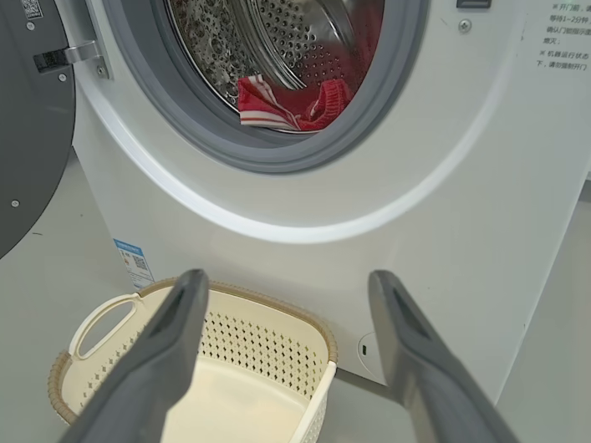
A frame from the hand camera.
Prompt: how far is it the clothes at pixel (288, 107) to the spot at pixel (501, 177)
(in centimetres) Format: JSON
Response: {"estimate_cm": 27.1}

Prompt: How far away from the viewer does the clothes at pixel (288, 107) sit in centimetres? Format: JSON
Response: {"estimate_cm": 51.2}

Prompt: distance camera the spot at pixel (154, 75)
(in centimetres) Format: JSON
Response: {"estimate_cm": 44.9}

